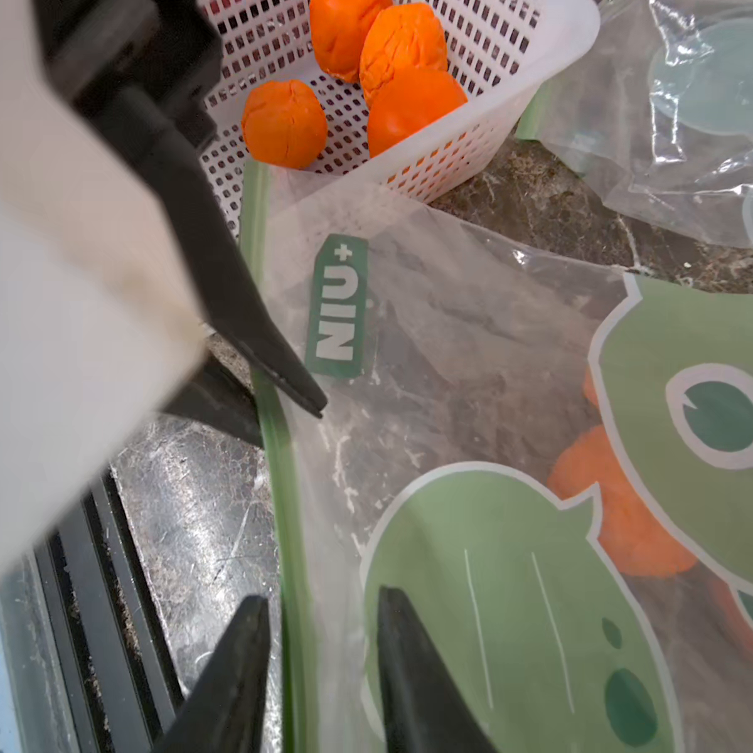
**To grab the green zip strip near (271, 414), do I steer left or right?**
left

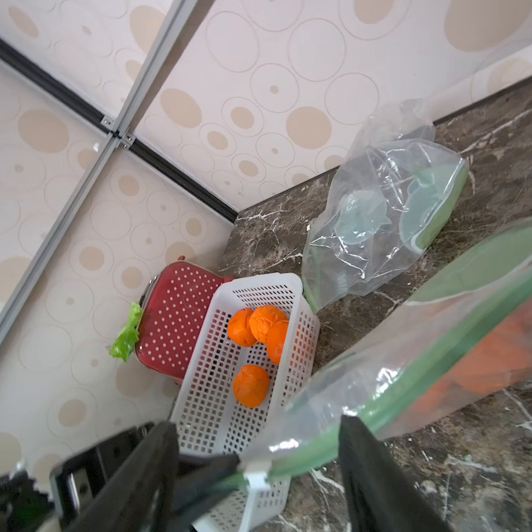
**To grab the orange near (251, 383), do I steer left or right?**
left

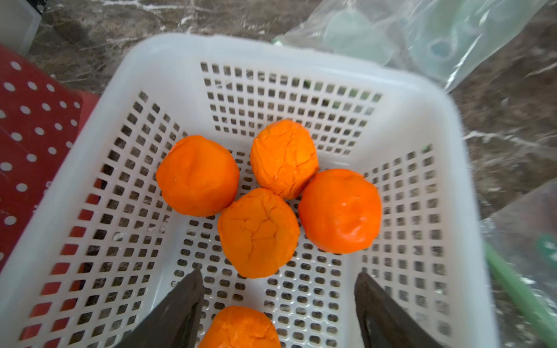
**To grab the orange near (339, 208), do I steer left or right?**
right

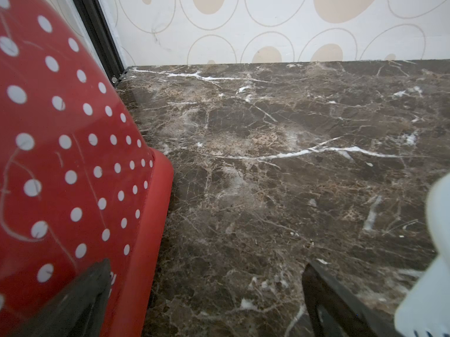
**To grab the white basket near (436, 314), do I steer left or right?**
right

